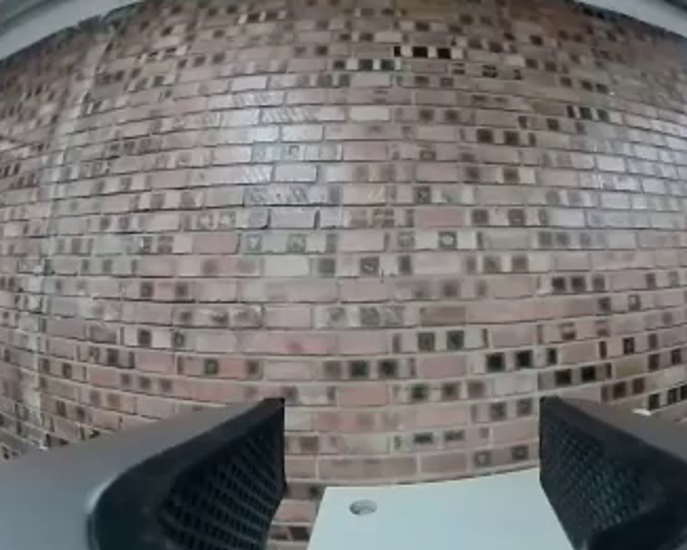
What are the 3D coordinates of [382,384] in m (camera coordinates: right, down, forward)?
(0.083, 0.251, 0.704)

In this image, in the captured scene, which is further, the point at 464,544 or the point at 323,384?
the point at 323,384

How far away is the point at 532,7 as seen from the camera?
780mm

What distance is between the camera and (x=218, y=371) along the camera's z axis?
0.748 meters

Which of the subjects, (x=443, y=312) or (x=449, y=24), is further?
(x=449, y=24)

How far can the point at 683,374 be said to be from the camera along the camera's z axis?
58.7cm

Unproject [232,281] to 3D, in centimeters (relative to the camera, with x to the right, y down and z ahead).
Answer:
(-26.6, 1.6, 77.0)

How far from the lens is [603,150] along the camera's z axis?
69.7 cm

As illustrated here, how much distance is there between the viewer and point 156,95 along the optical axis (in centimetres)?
87.3

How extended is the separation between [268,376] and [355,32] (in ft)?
3.260

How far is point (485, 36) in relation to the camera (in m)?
0.782

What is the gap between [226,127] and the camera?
0.826m

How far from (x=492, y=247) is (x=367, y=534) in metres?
0.669

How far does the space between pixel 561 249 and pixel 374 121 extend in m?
0.601

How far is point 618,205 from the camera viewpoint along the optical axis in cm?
67.4

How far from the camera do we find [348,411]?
70.5cm

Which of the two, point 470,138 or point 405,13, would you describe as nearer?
point 470,138

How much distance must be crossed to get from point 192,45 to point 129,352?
94.5 cm

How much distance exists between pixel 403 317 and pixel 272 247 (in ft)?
1.148

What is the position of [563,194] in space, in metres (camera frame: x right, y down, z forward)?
(0.582, -0.214, 0.699)

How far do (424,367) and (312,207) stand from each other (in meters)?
0.463
